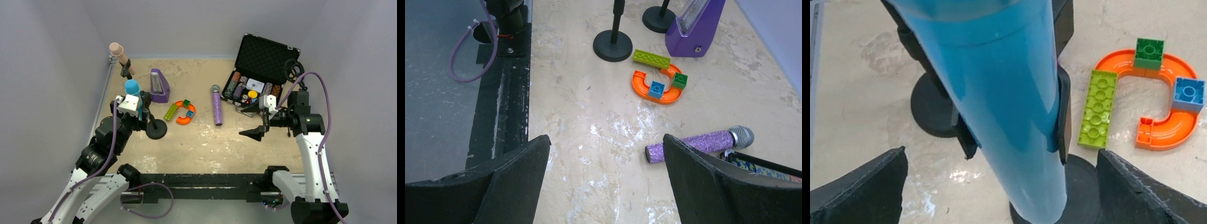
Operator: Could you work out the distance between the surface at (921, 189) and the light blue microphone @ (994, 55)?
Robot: about 399 millimeters
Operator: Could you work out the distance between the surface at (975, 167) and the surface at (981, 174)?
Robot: about 13 millimeters
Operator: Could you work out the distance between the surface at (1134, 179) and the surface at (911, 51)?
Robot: about 322 millimeters
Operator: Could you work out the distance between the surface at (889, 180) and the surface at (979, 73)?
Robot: about 60 millimeters
